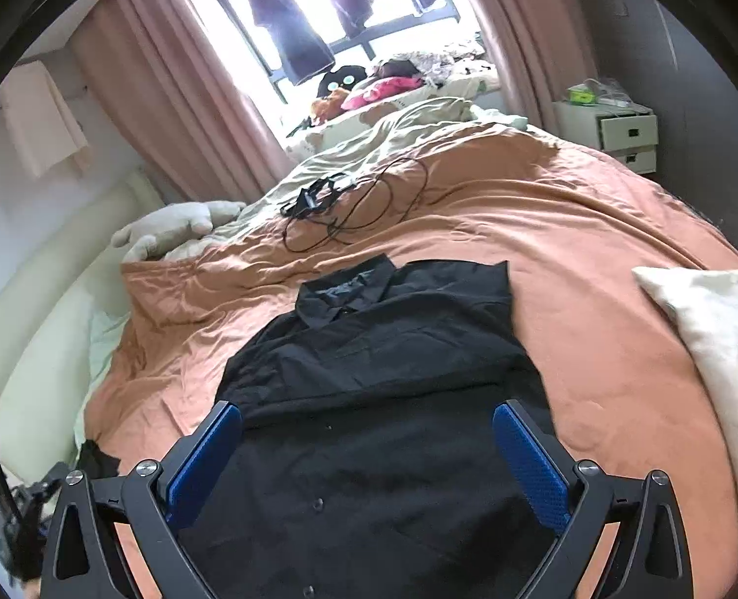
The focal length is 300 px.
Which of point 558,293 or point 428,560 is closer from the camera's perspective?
point 428,560

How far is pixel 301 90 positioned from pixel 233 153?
928 millimetres

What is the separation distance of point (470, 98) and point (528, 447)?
1.57 m

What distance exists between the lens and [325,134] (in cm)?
133.0

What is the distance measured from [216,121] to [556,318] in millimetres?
1565

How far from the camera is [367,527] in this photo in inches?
8.59

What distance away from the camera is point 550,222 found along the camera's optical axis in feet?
1.41

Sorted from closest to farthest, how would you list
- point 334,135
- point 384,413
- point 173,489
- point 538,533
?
point 173,489, point 538,533, point 384,413, point 334,135

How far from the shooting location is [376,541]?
0.20 m

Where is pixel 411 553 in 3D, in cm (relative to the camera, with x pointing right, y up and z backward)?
(3.5, -20.5, -18.1)

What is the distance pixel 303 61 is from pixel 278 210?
3.816 ft

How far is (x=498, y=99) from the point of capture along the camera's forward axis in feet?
3.80

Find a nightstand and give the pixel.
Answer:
(612, 131)

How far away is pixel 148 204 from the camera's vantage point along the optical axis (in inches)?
52.13

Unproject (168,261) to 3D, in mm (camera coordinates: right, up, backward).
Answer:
(-691, 142, -882)

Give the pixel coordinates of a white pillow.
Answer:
[704, 332]

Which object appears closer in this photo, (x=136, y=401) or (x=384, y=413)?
(x=384, y=413)

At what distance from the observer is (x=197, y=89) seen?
3.353 feet

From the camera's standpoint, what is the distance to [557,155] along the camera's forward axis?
1.946 ft

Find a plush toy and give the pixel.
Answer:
(175, 225)
